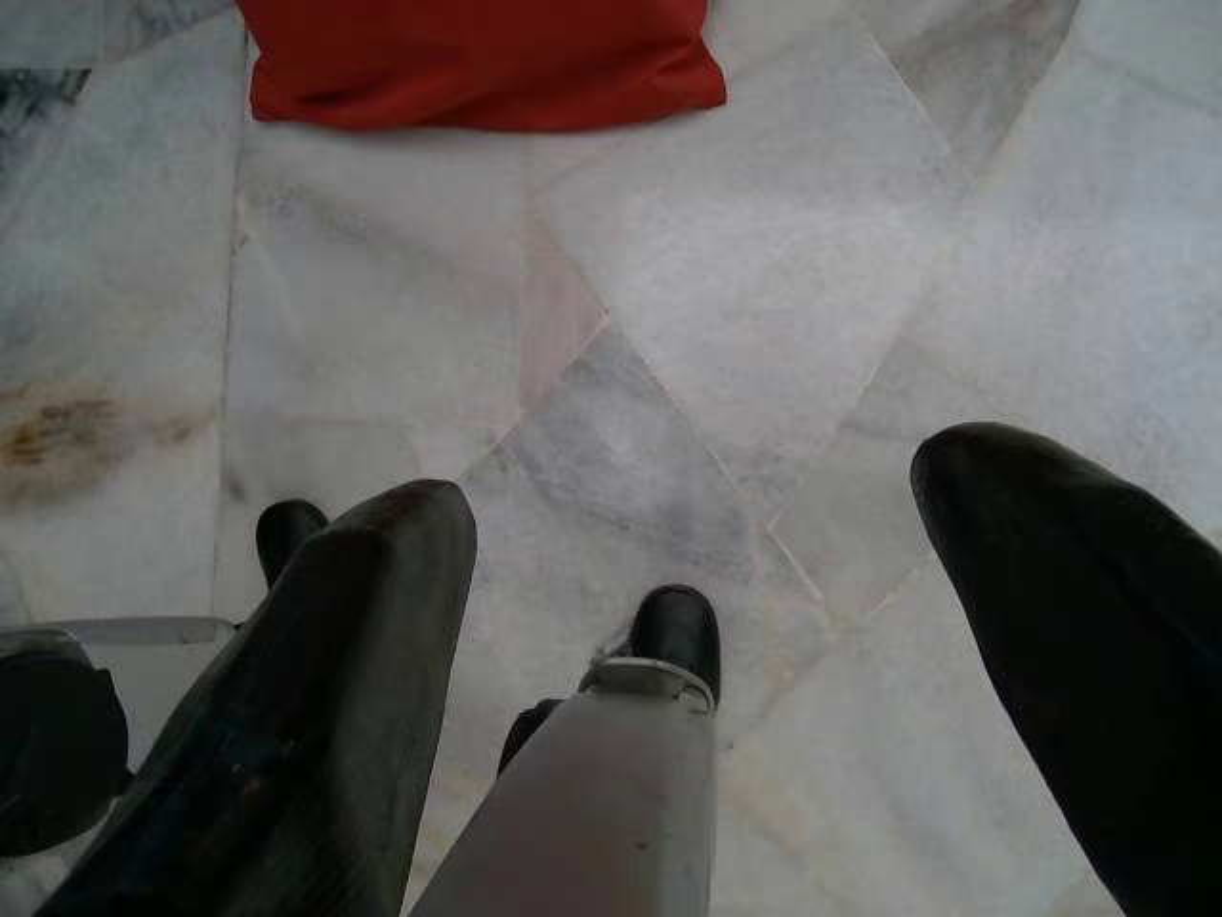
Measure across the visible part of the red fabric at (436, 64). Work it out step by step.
Physical span ≈ 36.1 cm
Edge pixels: (256, 64), (715, 64)
Span in pixels = 715 − 256 = 459 px
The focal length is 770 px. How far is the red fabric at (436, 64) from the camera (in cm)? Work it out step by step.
Depth = focal length × physical span / span in pixels = 770 × 36.1 / 459 = 60.6 cm
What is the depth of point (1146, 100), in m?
0.579
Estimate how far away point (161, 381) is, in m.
0.698
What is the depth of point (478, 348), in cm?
65.1
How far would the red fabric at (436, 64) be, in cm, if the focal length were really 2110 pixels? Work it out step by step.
Depth = focal length × physical span / span in pixels = 2110 × 36.1 / 459 = 165.9 cm
